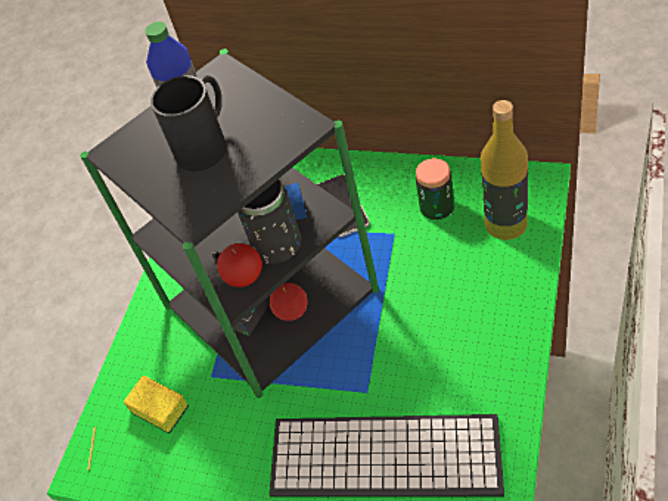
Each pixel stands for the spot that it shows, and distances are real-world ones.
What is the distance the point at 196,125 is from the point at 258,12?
1.862 feet

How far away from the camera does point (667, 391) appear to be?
2.35m

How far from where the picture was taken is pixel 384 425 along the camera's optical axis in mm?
1451

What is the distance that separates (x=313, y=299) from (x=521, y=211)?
0.40 m

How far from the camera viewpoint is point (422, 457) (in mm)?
1406

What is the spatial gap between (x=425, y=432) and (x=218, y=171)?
1.735ft

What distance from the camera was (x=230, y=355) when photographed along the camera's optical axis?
1.57 m

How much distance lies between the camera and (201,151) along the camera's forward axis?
1242 mm

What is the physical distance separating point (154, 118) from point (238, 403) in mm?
510

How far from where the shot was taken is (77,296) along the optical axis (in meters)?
2.85

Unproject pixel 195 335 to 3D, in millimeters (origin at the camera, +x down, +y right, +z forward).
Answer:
(155, -254, 1628)

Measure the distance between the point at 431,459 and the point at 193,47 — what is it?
0.95 m

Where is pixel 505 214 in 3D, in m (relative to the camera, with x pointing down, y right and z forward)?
(-0.064, 0.298, 1.585)

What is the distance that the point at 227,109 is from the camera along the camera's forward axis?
133.9 cm

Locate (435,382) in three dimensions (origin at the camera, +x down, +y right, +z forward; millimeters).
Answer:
(217, 166, 1497)

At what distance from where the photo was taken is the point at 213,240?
146.3 cm

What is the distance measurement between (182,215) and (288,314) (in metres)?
0.39

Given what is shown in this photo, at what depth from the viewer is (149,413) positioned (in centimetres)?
150.0
